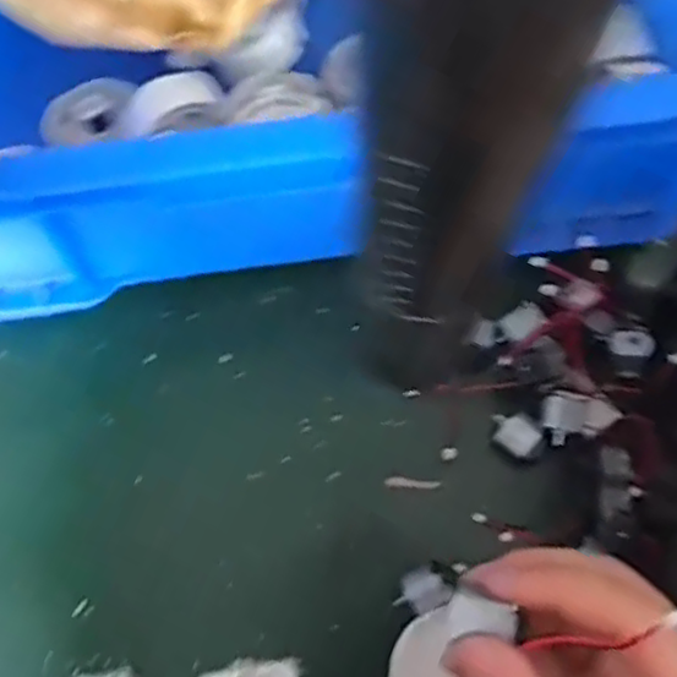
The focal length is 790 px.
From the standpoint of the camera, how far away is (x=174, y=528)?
0.402 metres

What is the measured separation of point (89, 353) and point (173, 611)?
14.4cm

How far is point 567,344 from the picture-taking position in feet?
1.361

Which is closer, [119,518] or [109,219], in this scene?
[109,219]

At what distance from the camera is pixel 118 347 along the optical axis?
432 mm

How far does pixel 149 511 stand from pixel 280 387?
93 mm

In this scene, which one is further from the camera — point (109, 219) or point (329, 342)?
point (329, 342)

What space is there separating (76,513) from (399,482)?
0.168 metres

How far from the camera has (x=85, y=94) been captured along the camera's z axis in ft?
1.434

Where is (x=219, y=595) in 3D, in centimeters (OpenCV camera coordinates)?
(-5.9, 12.6, 39.1)

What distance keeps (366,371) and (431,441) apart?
49 millimetres

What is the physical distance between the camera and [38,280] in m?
0.402

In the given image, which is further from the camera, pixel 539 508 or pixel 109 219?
pixel 539 508

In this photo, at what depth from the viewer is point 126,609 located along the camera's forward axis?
39.0 centimetres

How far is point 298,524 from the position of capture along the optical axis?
0.404 metres

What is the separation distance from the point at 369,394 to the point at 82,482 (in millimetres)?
159

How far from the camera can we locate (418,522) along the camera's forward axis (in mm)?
410

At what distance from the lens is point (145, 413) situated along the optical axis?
0.420 m

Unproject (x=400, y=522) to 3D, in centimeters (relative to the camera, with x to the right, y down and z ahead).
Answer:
(3.1, 9.3, 40.9)

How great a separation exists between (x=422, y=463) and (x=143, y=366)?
0.159 meters

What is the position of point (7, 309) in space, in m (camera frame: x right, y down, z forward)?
(-0.174, -0.015, 0.405)
